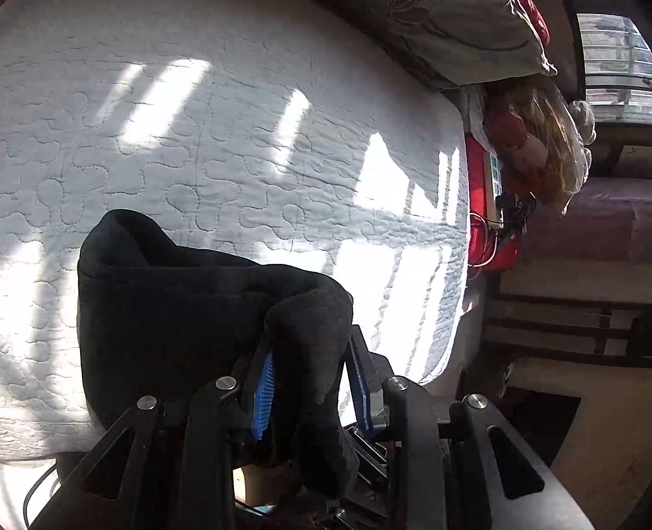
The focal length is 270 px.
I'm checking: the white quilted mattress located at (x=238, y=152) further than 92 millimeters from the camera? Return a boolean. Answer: True
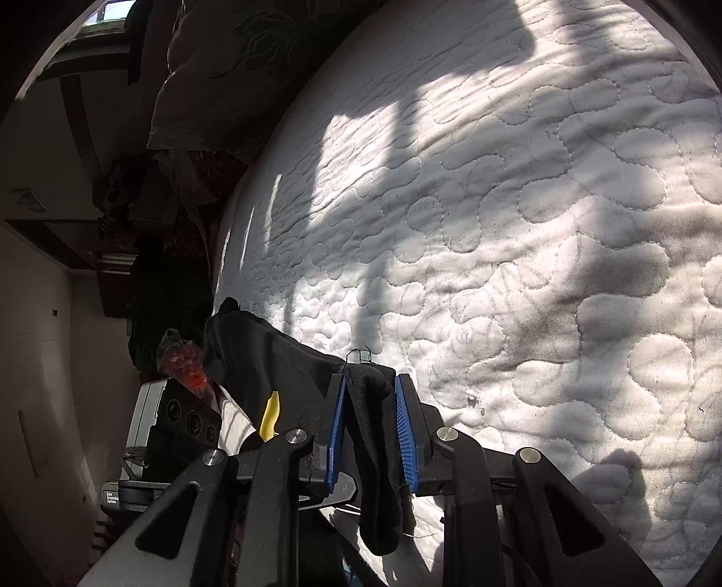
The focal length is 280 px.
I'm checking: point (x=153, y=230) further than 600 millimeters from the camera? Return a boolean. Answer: True
